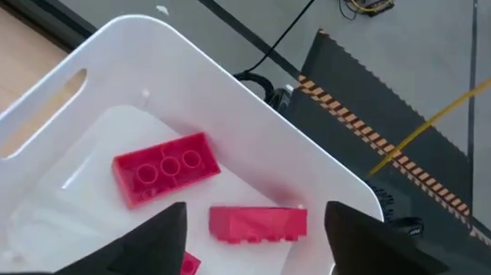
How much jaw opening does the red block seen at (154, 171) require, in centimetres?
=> It's about 3.0 cm across.
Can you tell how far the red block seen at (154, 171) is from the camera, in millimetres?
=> I'd say 179 mm.
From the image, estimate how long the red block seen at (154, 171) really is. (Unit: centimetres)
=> Looks like 6.2 cm.
